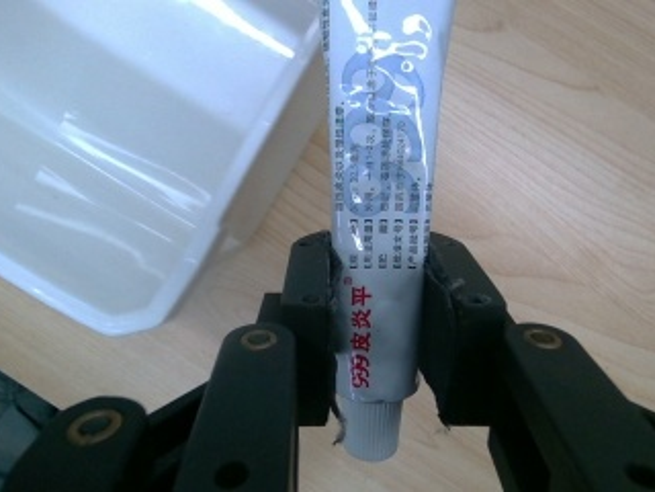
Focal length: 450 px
- Tell me the distance from the camera to the point at x=238, y=124. Report lengths in centimeters. Format: JSON
- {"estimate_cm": 26.1}
- Find a tube. Give the pixel, then the depth in centimeters. Format: JSON
- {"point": [381, 206], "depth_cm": 8.7}
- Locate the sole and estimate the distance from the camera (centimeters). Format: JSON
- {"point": null, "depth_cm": null}
